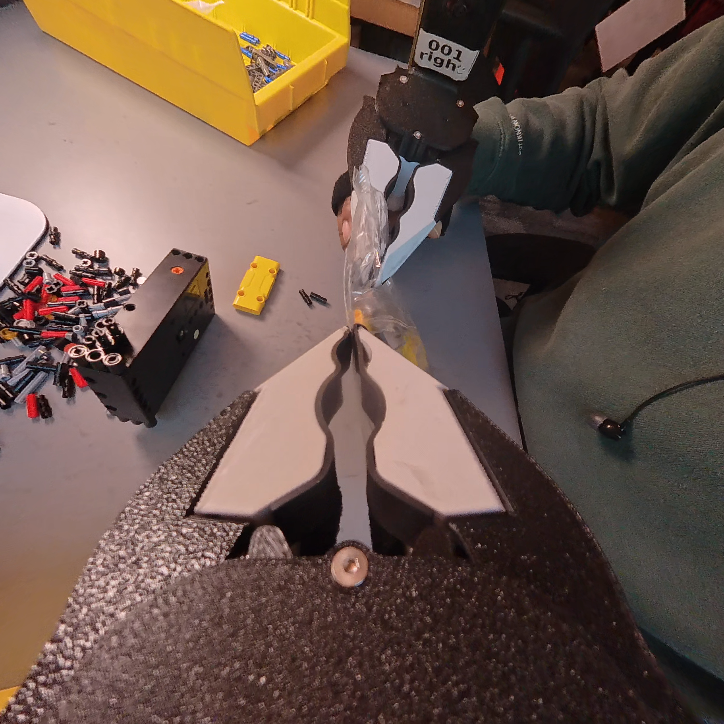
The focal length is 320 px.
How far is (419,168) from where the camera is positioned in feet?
0.740

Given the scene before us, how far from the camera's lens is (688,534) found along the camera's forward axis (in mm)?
177

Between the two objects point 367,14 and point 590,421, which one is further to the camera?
point 367,14

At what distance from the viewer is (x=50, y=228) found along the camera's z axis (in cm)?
26.4

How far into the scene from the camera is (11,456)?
19.7 cm

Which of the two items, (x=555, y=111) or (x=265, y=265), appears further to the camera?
(x=555, y=111)

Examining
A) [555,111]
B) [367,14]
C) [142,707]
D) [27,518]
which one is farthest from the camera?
[367,14]

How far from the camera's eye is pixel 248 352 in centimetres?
26.2

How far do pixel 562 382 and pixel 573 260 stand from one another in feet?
1.148

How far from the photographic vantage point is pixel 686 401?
0.602ft

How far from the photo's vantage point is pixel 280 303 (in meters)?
0.287

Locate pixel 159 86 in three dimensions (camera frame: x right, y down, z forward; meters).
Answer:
(-0.216, -0.294, 0.343)

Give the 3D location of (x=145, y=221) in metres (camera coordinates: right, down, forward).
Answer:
(-0.195, -0.127, 0.289)

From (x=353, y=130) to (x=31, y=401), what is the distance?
0.281m

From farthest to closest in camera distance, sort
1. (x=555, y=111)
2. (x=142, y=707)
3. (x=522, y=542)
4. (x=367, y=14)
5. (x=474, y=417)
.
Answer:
(x=367, y=14)
(x=555, y=111)
(x=474, y=417)
(x=522, y=542)
(x=142, y=707)

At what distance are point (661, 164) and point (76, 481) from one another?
0.540m

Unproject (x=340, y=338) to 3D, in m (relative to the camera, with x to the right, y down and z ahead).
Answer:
(-0.008, -0.009, 0.124)

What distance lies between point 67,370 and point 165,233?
0.469ft

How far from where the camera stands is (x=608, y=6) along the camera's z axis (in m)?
0.763

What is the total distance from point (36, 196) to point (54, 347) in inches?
5.95

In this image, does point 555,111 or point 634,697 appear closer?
point 634,697

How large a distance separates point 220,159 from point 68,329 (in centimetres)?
23.0

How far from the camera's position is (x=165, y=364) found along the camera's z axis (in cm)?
20.4
